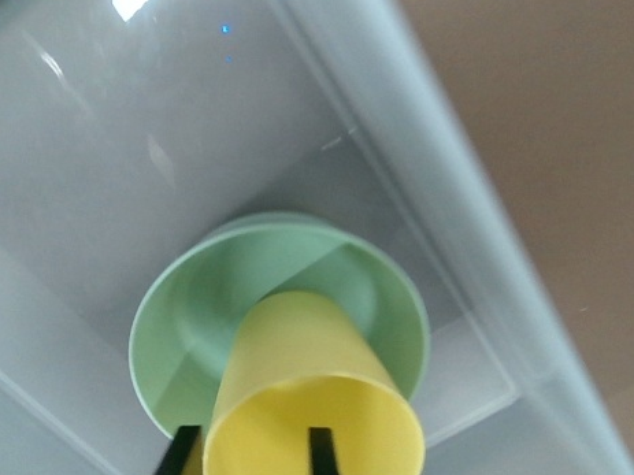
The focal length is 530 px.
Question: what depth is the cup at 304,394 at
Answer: Approx. 24.1 cm.

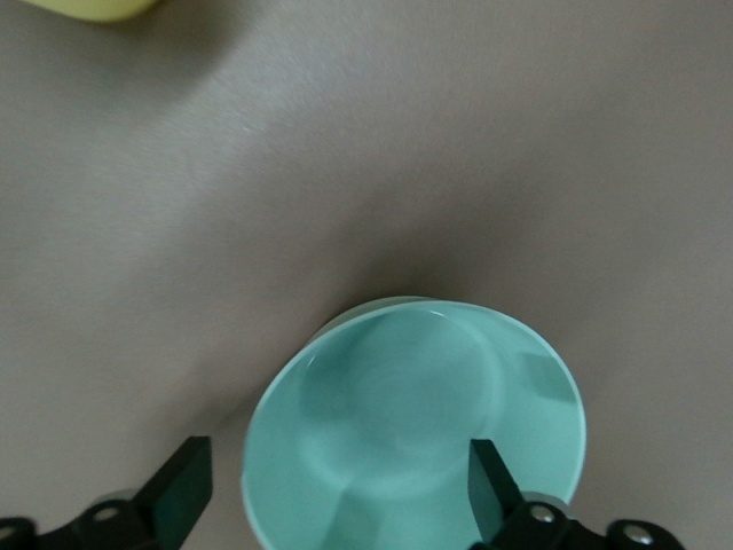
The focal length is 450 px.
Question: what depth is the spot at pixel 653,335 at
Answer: Approx. 20.5 cm.

